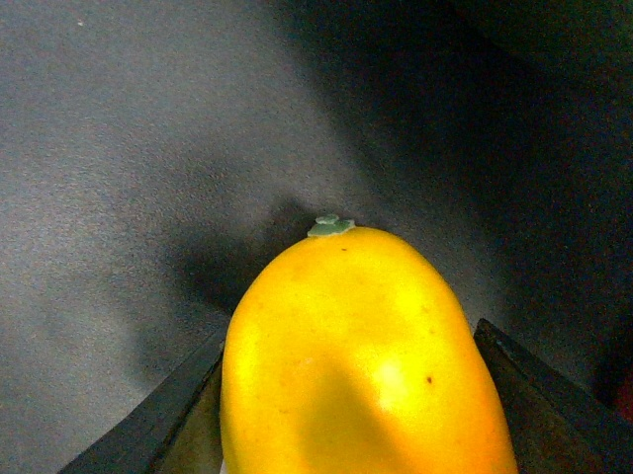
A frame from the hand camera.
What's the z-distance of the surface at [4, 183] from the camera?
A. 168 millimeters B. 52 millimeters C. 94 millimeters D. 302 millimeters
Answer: C.
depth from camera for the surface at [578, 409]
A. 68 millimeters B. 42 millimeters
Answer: A.
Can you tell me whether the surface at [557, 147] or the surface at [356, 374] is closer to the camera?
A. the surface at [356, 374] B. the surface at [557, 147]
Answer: A.
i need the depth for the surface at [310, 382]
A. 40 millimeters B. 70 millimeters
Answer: B.
